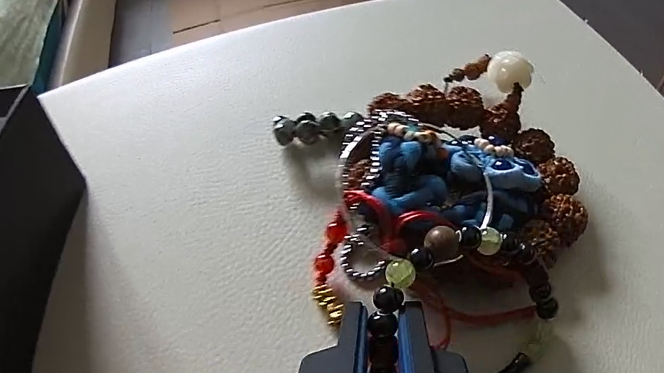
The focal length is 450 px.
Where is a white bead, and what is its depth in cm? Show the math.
Location: (509, 68)
Endpoints: (493, 55), (526, 88)
Span in the image = √((526 - 493)² + (88 - 55)²) = 47 px
Real span ≈ 1.9 cm
Depth = focal length × real span / span in the image = 450 × 1.9 / 47 = 18.2 cm
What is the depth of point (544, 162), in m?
0.167
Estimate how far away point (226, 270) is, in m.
0.151
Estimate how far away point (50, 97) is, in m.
0.201
